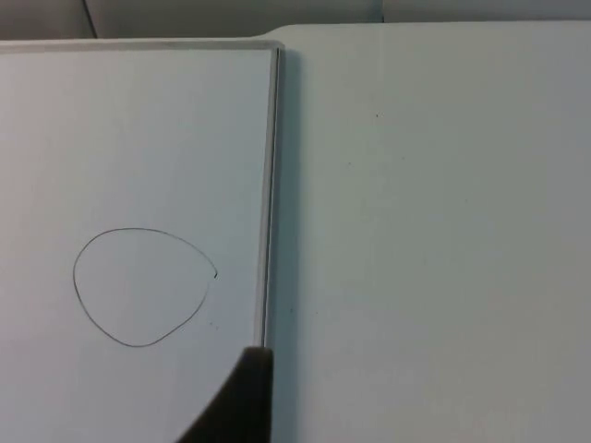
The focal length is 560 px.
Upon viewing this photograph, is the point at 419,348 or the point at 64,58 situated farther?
the point at 64,58

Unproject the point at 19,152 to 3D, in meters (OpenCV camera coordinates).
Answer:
(-0.281, -0.087, 0.582)

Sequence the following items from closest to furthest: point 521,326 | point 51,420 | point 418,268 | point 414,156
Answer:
point 51,420, point 521,326, point 418,268, point 414,156

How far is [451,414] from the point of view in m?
0.391

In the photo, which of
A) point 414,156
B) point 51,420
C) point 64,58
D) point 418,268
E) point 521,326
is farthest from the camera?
point 64,58

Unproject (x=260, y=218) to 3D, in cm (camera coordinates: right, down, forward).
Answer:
(-3.1, -1.8, 51.2)

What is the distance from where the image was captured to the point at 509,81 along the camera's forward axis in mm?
636

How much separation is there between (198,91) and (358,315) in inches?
13.41

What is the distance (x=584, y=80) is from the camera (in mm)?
632

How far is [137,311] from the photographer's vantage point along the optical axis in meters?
0.451

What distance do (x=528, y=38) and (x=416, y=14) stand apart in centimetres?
15.4

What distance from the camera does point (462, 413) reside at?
15.42 inches

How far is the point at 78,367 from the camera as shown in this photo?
0.421 metres

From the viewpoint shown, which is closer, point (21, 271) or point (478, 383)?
point (478, 383)

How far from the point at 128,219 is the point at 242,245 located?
11.1 centimetres

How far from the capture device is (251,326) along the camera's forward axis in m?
0.440

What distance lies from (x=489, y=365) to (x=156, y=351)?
0.811 ft

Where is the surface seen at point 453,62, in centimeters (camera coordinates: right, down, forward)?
(18.7, -20.6, 66.6)

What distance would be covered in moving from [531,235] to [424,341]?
0.148m

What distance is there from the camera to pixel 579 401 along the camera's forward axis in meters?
0.394

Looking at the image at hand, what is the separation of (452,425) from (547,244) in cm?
19.0

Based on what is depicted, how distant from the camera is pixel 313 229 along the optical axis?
1.657ft

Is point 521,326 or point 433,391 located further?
point 521,326
